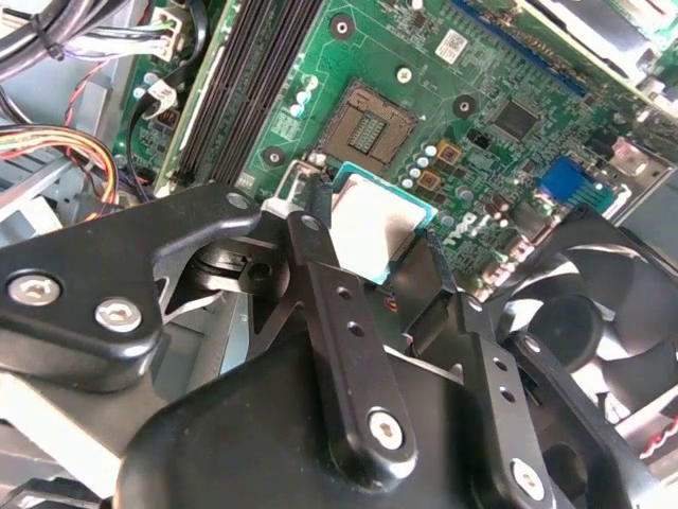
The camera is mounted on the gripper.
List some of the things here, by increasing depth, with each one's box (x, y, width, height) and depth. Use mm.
1. multicolored wire bundle: [65, 22, 107, 40]; 160 mm
2. black cooling fan: [502, 211, 176, 202]; 182 mm
3. multicolored wire bundle: [0, 124, 119, 82]; 185 mm
4. green computer motherboard: [132, 0, 515, 286]; 221 mm

